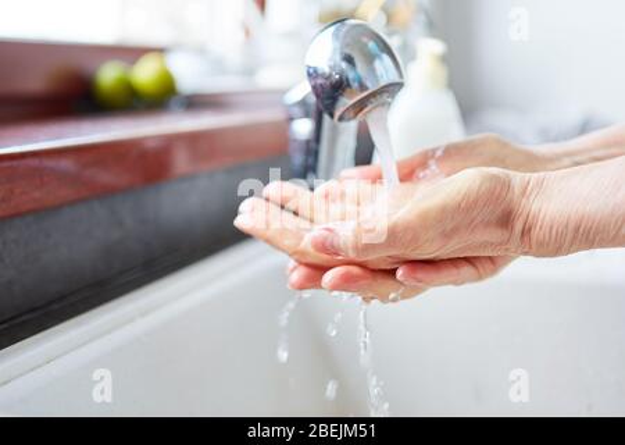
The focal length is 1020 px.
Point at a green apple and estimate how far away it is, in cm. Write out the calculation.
Pixel: (153, 78)
Edge pixels: (142, 56), (161, 100)
Apparent size = √((161 − 142)² + (100 − 56)²) = 48 px
Actual size ≈ 6.4 cm
Distance from the camera = focal length × actual size / apparent size = 1020 × 6.4 / 48 = 136.0 cm
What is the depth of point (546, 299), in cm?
108.6
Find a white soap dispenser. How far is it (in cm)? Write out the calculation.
Pixel: (425, 104)
Edge pixels: (415, 152), (435, 39)
Apparent size = √((435 − 415)² + (152 − 39)²) = 115 px
Actual size ≈ 14.4 cm
Distance from the camera = focal length × actual size / apparent size = 1020 × 14.4 / 115 = 127.7 cm
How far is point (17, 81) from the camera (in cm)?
121.9
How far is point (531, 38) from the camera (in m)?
1.648
